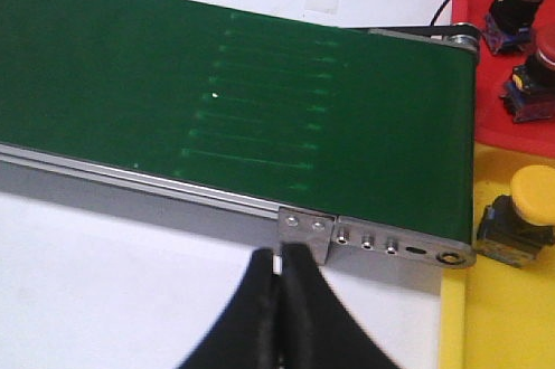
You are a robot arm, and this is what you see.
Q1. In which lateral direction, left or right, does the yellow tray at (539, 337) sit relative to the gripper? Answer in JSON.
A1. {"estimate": "right"}

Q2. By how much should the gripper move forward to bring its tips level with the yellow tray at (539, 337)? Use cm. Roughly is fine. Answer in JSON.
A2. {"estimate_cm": 18}

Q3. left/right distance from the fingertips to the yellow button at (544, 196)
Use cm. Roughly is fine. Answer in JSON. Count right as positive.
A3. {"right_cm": 15}

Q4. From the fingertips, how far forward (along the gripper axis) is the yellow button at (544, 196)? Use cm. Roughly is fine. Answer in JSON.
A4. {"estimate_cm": 19}

